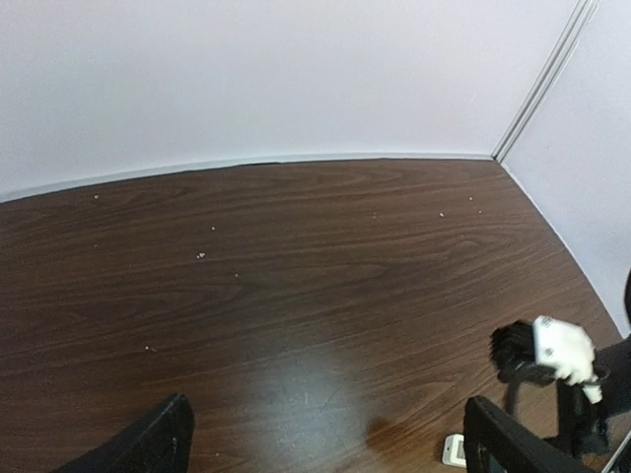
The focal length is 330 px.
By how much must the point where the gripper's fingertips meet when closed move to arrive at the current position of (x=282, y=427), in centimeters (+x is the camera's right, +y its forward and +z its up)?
(-4.4, 21.6, -13.5)

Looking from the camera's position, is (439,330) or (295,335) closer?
(295,335)

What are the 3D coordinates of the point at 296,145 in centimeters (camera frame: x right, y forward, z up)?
(-5.0, 58.7, 18.5)

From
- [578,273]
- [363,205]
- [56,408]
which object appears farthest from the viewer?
[578,273]

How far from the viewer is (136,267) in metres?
0.38

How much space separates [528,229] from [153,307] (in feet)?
2.34

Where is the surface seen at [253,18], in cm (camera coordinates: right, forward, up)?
(-9.8, 38.2, 31.9)

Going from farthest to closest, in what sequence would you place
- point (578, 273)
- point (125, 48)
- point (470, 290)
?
point (578, 273), point (470, 290), point (125, 48)

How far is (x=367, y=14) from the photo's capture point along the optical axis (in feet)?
1.40

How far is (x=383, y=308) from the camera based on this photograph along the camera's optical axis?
426mm

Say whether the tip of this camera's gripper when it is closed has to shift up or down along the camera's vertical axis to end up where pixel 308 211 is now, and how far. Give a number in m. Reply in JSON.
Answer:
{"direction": "up", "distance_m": 0.107}

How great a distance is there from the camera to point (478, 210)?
0.62 meters

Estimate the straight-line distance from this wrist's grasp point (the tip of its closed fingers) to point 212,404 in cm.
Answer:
26.8

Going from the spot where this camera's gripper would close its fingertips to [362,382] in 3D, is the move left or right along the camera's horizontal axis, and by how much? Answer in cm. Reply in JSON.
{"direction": "right", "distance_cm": 4.3}

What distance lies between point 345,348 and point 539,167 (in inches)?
27.92

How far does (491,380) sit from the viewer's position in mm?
388

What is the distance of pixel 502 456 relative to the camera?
0.07 m

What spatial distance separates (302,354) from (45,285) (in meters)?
0.35

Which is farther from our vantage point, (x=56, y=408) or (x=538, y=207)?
(x=538, y=207)

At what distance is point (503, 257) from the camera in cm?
54.7

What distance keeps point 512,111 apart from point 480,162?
161 millimetres

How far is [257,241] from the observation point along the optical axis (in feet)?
1.48

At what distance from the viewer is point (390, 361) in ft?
1.25

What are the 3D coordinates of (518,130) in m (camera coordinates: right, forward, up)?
(0.515, 0.741, 0.307)

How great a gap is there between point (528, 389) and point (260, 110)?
60.0 centimetres

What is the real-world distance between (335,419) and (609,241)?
707 mm

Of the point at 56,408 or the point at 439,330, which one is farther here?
the point at 439,330
